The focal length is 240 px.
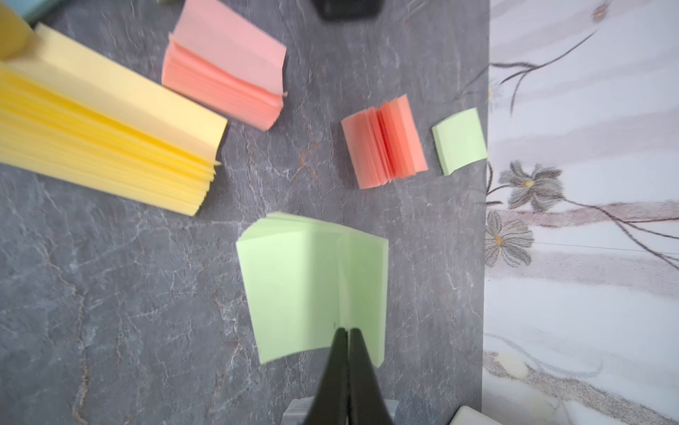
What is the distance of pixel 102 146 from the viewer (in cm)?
13.2

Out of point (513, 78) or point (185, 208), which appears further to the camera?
point (513, 78)

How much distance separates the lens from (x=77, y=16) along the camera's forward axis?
0.496 feet

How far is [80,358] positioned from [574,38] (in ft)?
2.34

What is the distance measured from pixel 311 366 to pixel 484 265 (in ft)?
1.32

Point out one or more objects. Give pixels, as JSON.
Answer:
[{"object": "top green page", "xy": [363, 276]}]

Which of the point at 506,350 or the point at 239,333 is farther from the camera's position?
the point at 506,350

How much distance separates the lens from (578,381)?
14.78 inches

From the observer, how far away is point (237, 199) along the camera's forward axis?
0.673 feet

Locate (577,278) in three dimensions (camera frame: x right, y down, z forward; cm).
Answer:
(37.6, 10.9, 38.7)

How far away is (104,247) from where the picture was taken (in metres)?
0.15

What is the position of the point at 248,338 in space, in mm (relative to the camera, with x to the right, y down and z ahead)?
(-85, 106, 207)

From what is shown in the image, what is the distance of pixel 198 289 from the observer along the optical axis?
0.19 metres

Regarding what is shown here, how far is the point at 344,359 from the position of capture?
0.08 meters

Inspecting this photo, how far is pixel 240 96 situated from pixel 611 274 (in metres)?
0.54

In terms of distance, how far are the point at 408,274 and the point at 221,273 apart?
9.62 inches

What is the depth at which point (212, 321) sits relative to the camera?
19.1cm

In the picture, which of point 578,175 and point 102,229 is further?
point 578,175
